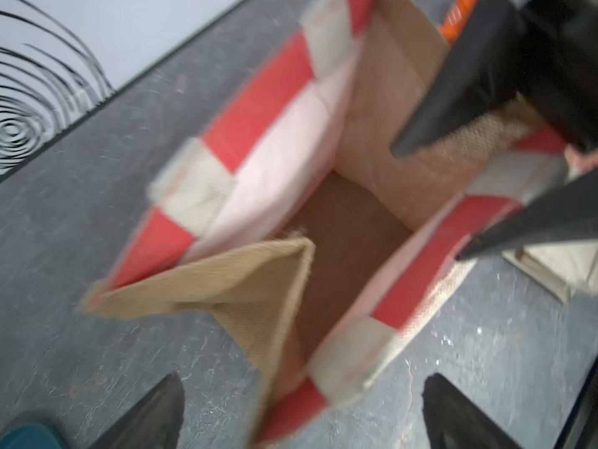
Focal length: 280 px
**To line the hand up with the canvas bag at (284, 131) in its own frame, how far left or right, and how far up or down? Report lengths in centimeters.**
You'd move 1.5 centimetres left and 5.3 centimetres up.

